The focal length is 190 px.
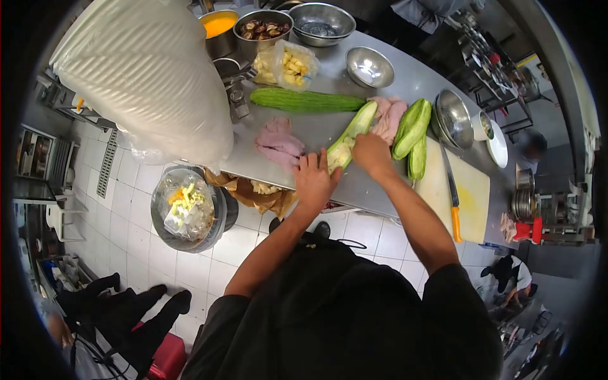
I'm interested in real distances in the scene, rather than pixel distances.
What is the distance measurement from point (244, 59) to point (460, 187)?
85.9 cm

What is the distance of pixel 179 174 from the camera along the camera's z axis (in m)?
0.752

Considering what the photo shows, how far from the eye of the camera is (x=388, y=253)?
55.75 inches

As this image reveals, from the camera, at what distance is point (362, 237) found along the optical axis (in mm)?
1416

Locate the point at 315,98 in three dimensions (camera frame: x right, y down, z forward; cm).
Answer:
(1.7, -26.0, 48.9)

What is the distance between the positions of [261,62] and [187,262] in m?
1.378

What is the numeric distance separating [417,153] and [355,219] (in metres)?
0.921

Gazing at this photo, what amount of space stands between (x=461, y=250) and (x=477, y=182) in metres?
1.590

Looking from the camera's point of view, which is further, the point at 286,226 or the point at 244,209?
the point at 244,209

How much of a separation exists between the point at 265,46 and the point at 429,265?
2.216 feet

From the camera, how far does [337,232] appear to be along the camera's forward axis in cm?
138.3

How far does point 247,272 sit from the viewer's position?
0.321m

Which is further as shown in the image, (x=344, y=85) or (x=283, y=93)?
(x=344, y=85)

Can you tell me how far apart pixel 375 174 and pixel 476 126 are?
2.407 feet

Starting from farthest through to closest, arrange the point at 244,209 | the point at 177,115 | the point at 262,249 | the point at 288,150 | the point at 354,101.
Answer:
the point at 244,209 → the point at 354,101 → the point at 288,150 → the point at 262,249 → the point at 177,115

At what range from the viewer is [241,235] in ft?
4.167

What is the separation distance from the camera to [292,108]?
1.646ft

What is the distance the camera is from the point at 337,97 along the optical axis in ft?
1.657

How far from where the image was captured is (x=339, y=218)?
1408 mm

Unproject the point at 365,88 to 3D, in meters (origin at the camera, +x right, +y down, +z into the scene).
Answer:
(0.184, -0.347, 0.557)

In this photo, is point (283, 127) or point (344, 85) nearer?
point (283, 127)

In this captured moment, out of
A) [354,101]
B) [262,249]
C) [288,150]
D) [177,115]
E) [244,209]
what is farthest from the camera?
[244,209]

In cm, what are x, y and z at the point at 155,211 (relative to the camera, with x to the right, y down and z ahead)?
(-72.6, 8.7, 70.2)
